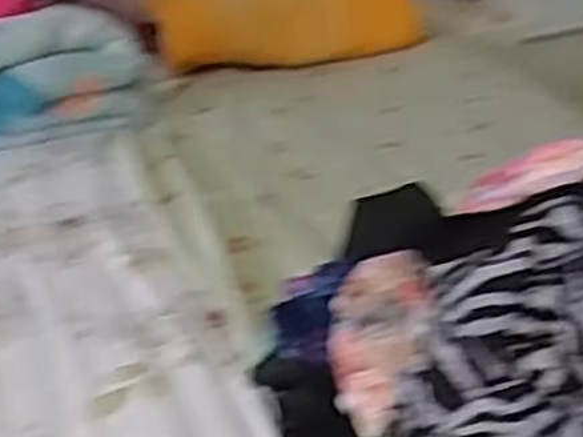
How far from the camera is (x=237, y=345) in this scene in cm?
98.8

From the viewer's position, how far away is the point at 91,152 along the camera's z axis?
4.739 feet

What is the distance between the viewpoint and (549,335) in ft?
2.26

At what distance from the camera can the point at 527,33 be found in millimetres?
2136

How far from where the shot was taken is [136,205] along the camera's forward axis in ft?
4.34

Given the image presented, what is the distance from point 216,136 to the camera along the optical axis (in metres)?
1.56

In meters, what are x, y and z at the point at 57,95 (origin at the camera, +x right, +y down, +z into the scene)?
(-0.373, -0.196, 1.494)

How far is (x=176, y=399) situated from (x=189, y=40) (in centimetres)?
113.2

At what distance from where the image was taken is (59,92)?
1.50m

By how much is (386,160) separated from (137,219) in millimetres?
426

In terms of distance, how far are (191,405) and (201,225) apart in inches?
14.66

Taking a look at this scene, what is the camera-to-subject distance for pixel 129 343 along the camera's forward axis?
1.00 metres

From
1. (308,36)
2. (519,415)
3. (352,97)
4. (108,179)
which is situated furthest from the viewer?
(308,36)

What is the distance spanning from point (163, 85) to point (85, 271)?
0.64 m

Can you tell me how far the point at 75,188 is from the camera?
1.35 metres

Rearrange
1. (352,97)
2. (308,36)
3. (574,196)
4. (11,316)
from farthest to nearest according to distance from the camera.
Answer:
(308,36), (352,97), (11,316), (574,196)

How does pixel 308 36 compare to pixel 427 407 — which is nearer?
pixel 427 407

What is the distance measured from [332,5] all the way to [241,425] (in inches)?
47.32

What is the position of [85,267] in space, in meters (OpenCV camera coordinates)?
(-0.256, 0.061, 1.152)

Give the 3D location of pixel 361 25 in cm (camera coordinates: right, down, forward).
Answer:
(14.6, -40.0, 195.4)

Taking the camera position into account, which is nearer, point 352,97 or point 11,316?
point 11,316

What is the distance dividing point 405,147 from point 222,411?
2.376 feet

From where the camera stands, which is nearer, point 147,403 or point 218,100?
point 147,403
